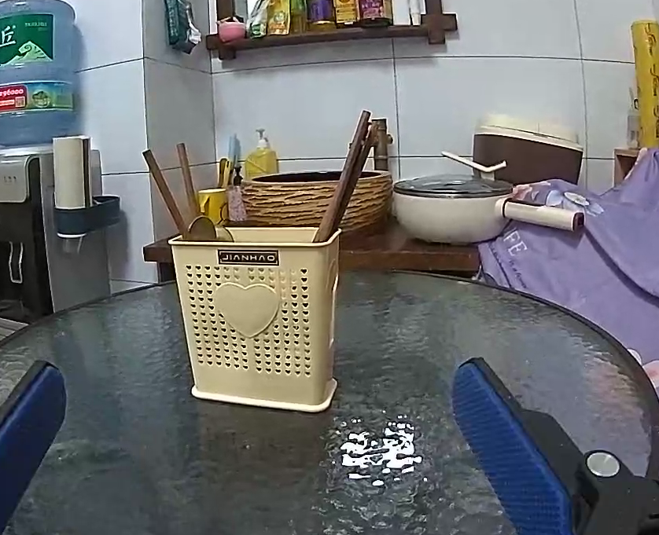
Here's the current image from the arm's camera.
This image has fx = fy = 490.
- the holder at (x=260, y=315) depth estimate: 16.1 inches
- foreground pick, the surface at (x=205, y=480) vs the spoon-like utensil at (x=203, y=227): the surface at (x=205, y=480)
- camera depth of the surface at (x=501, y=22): 49.7 inches
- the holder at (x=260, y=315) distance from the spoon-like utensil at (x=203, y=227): 4.0 inches
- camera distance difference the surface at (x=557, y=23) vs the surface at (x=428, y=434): 32.9 inches
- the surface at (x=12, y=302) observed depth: 41.7 inches
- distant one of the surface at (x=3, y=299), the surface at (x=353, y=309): the surface at (x=3, y=299)
